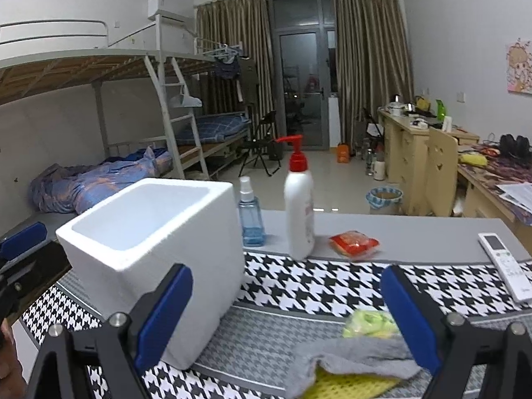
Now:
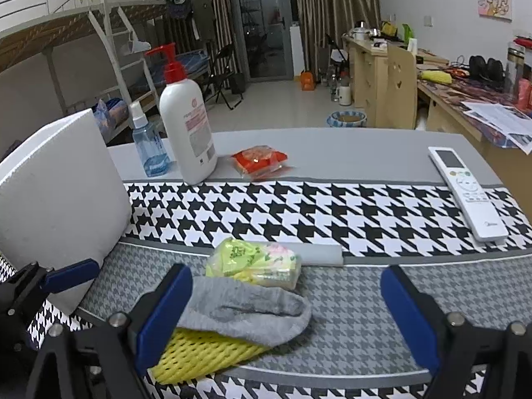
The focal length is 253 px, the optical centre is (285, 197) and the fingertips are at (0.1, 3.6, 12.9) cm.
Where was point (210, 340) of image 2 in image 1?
[356, 382]
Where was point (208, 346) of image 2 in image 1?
[355, 387]
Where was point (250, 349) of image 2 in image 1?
[387, 384]
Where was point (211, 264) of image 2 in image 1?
[350, 327]
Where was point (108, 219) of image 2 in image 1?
[229, 285]
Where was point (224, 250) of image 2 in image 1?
[359, 317]
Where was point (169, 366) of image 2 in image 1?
out of view
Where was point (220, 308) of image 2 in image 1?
[364, 358]
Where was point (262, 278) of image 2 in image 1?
[392, 335]
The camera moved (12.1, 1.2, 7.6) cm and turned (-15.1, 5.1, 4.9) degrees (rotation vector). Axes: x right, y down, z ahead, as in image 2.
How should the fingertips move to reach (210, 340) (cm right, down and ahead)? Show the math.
Match in image 1: (356, 382)
Lens distortion: too large to triangulate
Estimated depth ≈ 16.3 cm
Right of the camera ≈ -5.7 cm
Down from the camera ≈ 10.8 cm
From the fingertips = (right, down, depth) − fingertips = (-5.7, 10.8, 16.3) − (0.1, 3.6, 12.9) = (-5.8, 7.2, 3.4) cm
Between the fingers? no
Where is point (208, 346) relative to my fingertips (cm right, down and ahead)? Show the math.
Match in image 1: (355, 387)
Lens distortion: too large to triangulate
Estimated depth ≈ 15.8 cm
Right of the camera ≈ -5.7 cm
Down from the camera ≈ 11.1 cm
From the fingertips = (right, down, depth) − fingertips = (-5.7, 11.1, 15.8) − (0.1, 3.6, 12.9) = (-5.8, 7.5, 2.9) cm
Between the fingers? no
